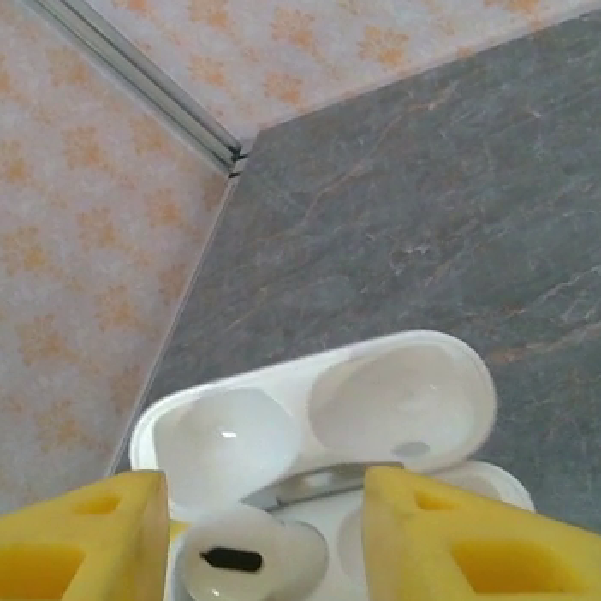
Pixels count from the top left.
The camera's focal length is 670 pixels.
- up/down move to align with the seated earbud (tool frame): down: 1.4 cm
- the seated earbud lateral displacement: left: 0.5 cm
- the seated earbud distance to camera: 10.1 cm
